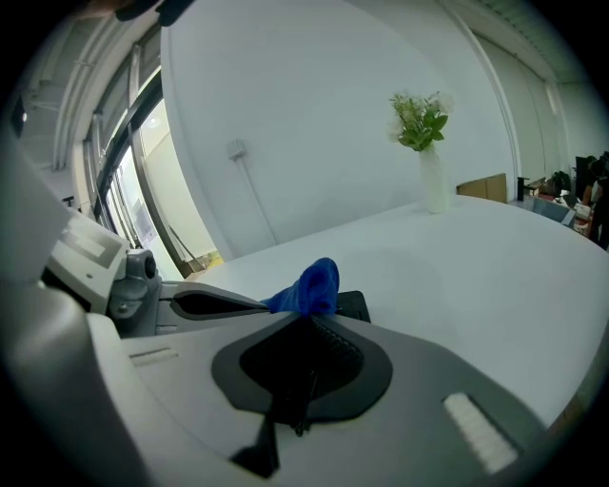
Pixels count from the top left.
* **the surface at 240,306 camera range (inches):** 4.7
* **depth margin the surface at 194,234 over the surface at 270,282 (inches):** 31.9
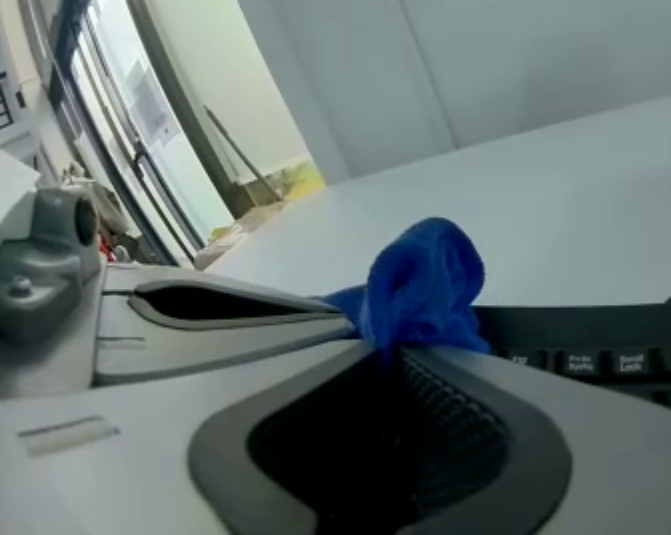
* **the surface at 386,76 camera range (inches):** 21.2
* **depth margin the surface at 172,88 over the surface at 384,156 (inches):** 24.7
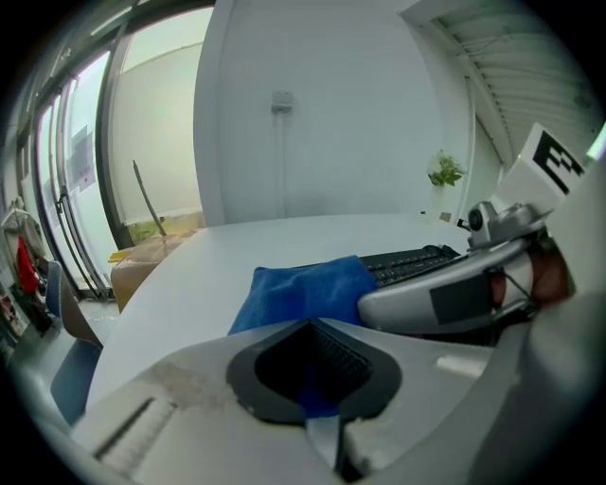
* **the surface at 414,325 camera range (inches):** 2.4
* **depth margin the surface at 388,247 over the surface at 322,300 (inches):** 9.2
